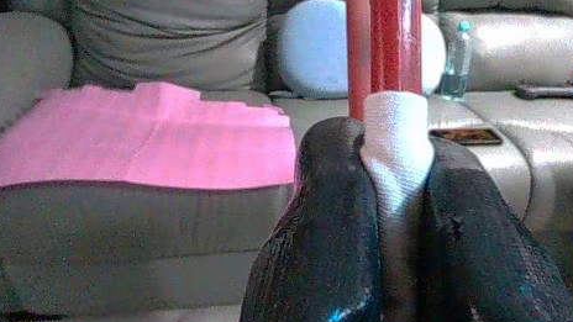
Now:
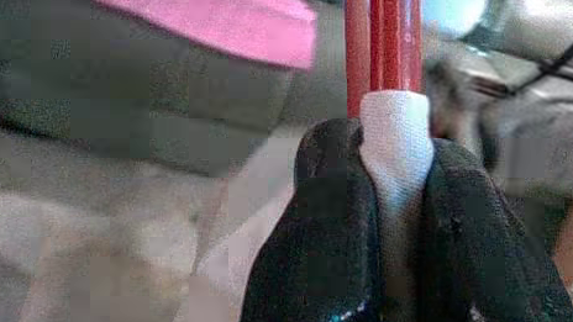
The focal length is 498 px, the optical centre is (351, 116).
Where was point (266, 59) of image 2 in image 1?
[254, 183]
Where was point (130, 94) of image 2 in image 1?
[133, 253]
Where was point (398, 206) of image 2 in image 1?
moved
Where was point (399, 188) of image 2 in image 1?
moved
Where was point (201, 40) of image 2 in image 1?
[188, 184]
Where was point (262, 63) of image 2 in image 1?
[252, 187]
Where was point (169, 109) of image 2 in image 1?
[175, 255]
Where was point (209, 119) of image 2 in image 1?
[216, 252]
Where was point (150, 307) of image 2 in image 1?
out of view
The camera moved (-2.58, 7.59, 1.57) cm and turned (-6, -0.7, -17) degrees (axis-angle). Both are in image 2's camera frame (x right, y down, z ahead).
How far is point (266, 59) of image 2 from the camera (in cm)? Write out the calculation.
In image 1: (254, 183)
Lens distortion: small
With the camera's turn undone = (254, 183) rotated by (6, 0.7, 17) degrees = (253, 101)
Parallax in y = 101 − 59 = 42 px
Pixels from centre = 101 − 116 = -15 px
Depth = (focal length × move down − pixels from centre × move ahead) ÷ parallax = (498 × 7.59 − (-15) × 1.57) ÷ 42 = (3779.82 − (-23.55)) ÷ 42 = 3803.37 ÷ 42 = 90.6 cm
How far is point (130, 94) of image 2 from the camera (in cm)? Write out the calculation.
In image 1: (133, 253)
Lens distortion: small
With the camera's turn undone = (133, 253) rotated by (6, 0.7, 17) degrees = (121, 132)
Parallax in y = 132 − 94 = 38 px
Pixels from centre = 132 − 116 = 16 px
Depth = (focal length × move down − pixels from centre × move ahead) ÷ parallax = (498 × 7.59 − 16 × 1.57) ÷ 38 = (3779.82 − 25.12) ÷ 38 = 3754.7 ÷ 38 = 98.8 cm
